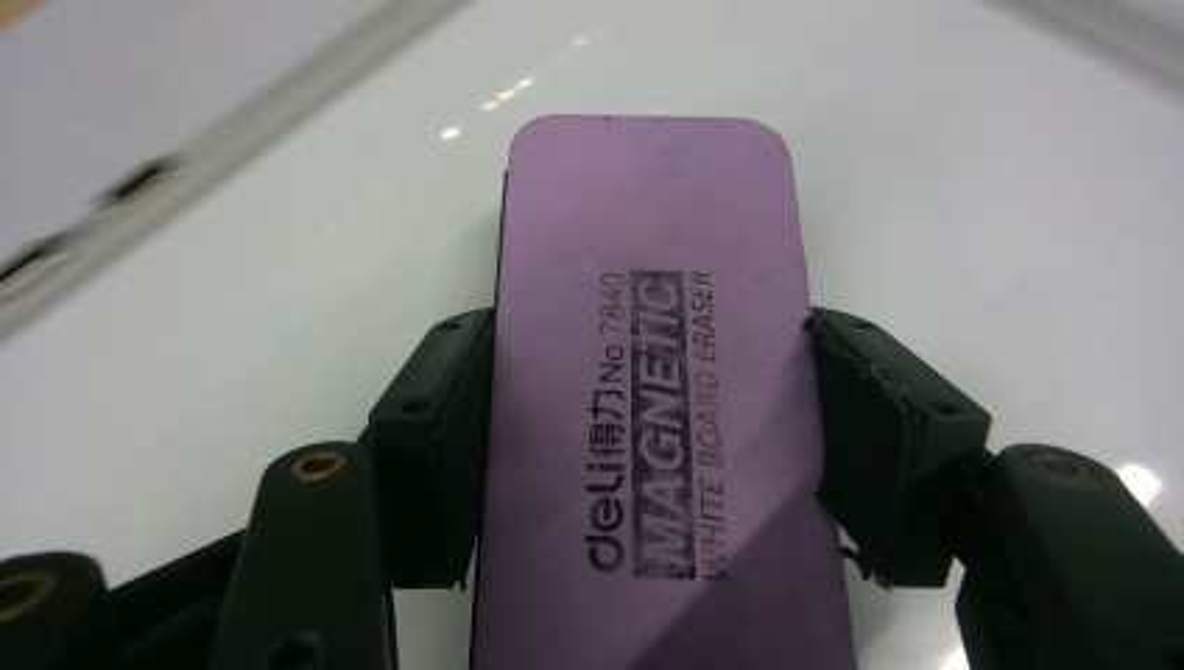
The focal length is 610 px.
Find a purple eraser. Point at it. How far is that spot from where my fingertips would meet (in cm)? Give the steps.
Where the fingertips would meet: at (643, 375), depth ≈ 11.4 cm
Purple eraser: at (663, 565), depth ≈ 7.6 cm
Ahead = object depth - fingertip depth = 7.6 - 11.4 = -3.8 cm
Right of the fingertips ≈ -0.1 cm
Down from the fingertips ≈ 2.1 cm
Total distance = √(ahead² + right² + down²) = √((-3.8)² + (-0.1)² + 2.1²) = 4.3 cm
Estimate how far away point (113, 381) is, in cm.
13.7
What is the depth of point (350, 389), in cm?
13.0
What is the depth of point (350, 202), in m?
0.148
